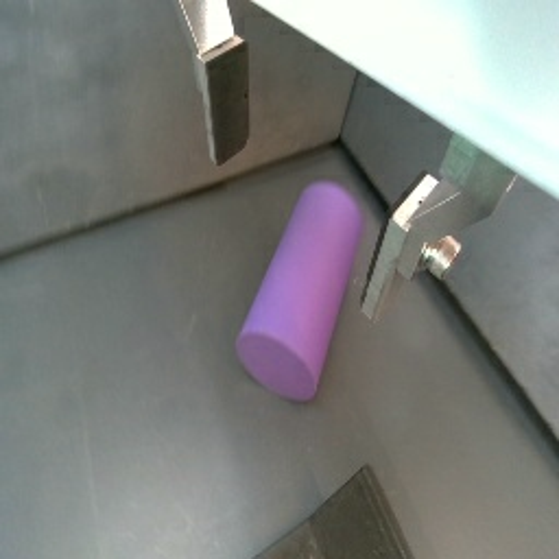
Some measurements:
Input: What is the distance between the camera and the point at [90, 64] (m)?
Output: 0.249
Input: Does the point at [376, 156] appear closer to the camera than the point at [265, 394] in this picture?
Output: No.
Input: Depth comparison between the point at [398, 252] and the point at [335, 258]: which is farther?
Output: point at [335, 258]
